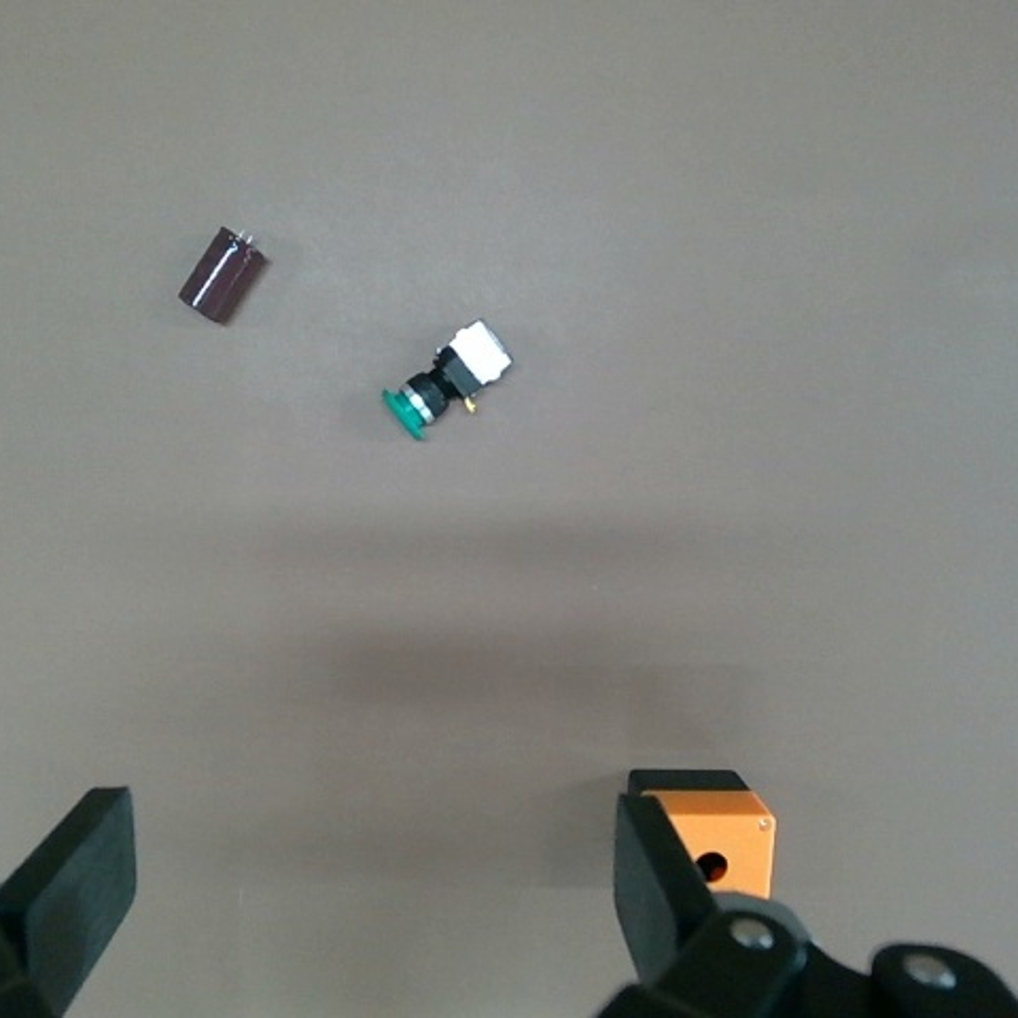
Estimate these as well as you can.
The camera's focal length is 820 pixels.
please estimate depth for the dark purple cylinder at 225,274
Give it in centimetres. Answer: 49.3 centimetres
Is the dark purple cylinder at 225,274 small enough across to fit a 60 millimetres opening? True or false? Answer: true
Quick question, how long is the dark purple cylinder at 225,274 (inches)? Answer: 2.1 inches
